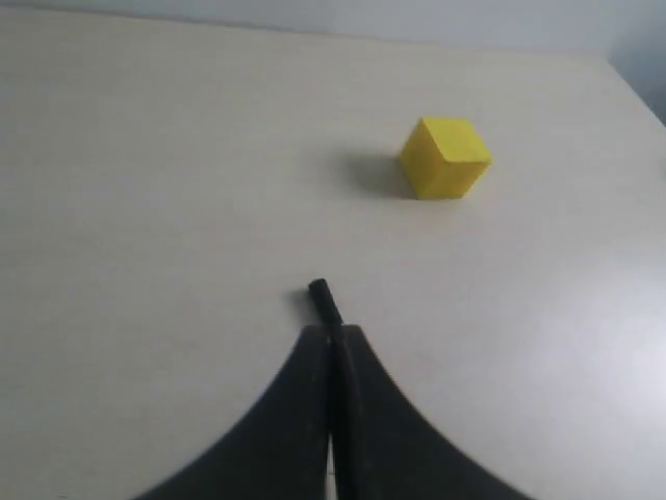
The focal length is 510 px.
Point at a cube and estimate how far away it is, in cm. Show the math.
Position in the image: (445, 156)
Endpoints: (420, 120), (465, 194)
Size in pixels = sqrt((465 - 420)**2 + (194 - 120)**2) = 87 px
True size ~ 9.2 cm
Distance = focal length * true size / size in pixels = 510 * 9.2 / 87 = 53.9 cm
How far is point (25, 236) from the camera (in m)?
0.372
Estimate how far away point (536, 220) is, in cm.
57.0
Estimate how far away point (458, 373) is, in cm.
41.7
